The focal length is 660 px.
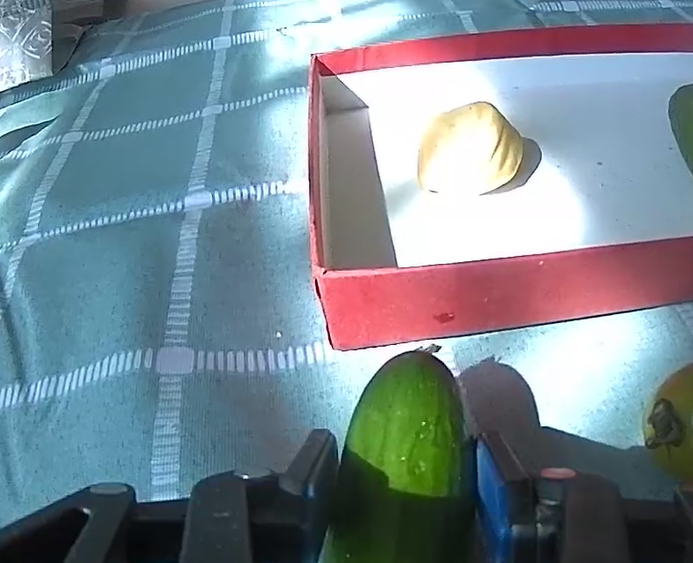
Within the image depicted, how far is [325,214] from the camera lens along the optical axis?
254 millimetres

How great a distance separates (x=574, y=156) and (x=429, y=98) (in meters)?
0.093

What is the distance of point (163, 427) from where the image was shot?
196 mm

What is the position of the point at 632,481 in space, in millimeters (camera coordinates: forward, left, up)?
(165, -79, -56)

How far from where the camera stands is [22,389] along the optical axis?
0.721 ft

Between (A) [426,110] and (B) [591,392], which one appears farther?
(A) [426,110]

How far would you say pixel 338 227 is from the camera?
0.878 ft

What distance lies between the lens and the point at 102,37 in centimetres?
52.5

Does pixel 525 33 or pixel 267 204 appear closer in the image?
pixel 267 204

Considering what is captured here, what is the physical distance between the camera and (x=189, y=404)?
0.664 feet

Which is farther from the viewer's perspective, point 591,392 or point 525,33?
point 525,33

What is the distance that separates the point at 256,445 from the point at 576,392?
10.0 centimetres

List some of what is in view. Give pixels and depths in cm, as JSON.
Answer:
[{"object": "red tray", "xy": [651, 281], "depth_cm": 20.6}]

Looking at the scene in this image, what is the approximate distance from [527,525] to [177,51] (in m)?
0.444

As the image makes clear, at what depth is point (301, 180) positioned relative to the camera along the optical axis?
0.302m

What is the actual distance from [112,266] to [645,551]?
0.776 feet

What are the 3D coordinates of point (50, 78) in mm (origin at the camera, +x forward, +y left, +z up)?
(462, 234, 157)

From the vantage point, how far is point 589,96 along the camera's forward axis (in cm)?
33.0
